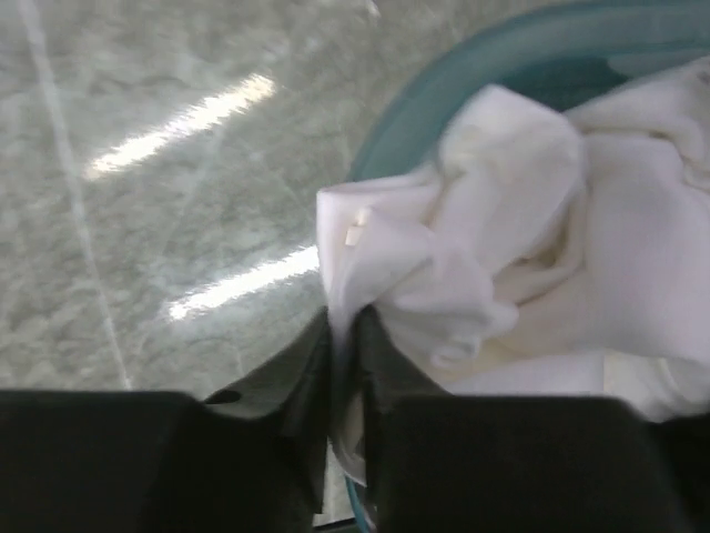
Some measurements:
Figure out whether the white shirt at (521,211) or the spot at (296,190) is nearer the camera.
The white shirt at (521,211).
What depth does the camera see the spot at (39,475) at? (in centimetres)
About 3.0 cm.
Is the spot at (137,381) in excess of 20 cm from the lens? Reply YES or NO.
YES.
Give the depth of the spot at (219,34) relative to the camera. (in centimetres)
About 19.3 cm.
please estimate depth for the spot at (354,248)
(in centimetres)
About 13.4 cm.
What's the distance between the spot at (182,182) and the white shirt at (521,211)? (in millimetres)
About 164 mm.
